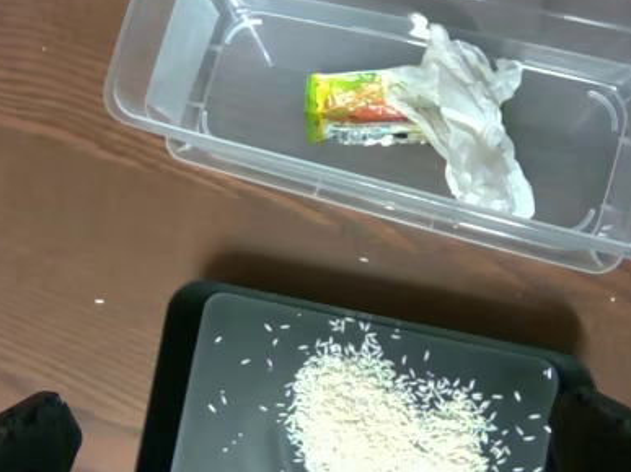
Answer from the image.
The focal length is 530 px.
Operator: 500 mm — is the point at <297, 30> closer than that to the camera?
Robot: yes
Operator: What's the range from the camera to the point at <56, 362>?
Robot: around 411 mm
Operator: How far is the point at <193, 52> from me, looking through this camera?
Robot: around 378 mm
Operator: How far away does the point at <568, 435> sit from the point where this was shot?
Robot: around 92 mm
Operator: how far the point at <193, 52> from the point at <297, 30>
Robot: around 81 mm
